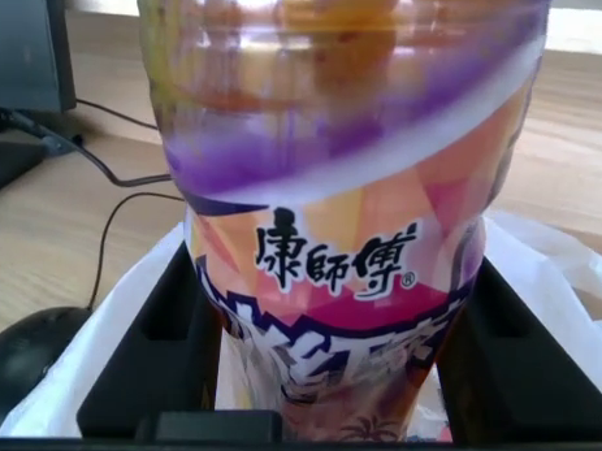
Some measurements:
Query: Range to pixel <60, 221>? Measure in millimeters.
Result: about 369 mm
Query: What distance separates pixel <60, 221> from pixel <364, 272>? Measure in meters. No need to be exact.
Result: about 0.37 m
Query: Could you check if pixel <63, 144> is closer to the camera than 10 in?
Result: nope
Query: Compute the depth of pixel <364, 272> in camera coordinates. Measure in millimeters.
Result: about 69 mm
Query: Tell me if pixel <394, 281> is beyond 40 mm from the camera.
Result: yep
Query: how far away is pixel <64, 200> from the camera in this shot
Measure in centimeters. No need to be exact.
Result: about 40 cm
